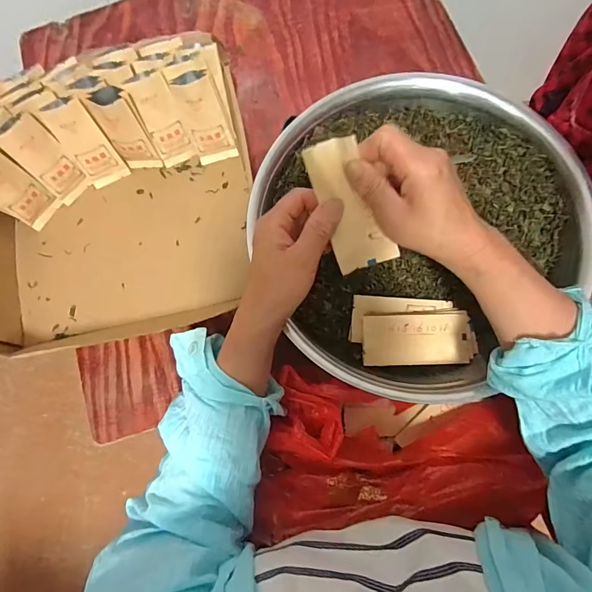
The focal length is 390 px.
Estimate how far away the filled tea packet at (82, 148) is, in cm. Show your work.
Endpoints: (51, 101), (115, 181)
Real size ≈ 12.6 cm
Size in the image = √((115 - 51)² + (181 - 101)²) = 102 px
Depth = focal length × real size / size in the image = 390 × 12.6 / 102 = 48.2 cm
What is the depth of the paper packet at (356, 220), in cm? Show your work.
Endpoints: (327, 140), (371, 265)
Real size ≈ 11.0 cm
Size in the image = √((371 - 327)² + (265 - 140)²) = 133 px
Depth = focal length × real size / size in the image = 390 × 11.0 / 133 = 32.3 cm
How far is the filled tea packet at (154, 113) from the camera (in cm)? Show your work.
Endpoints: (138, 74), (185, 161)
Real size ≈ 12.3 cm
Size in the image = √((185 - 138)² + (161 - 74)²) = 99 px
Depth = focal length × real size / size in the image = 390 × 12.3 / 99 = 48.5 cm
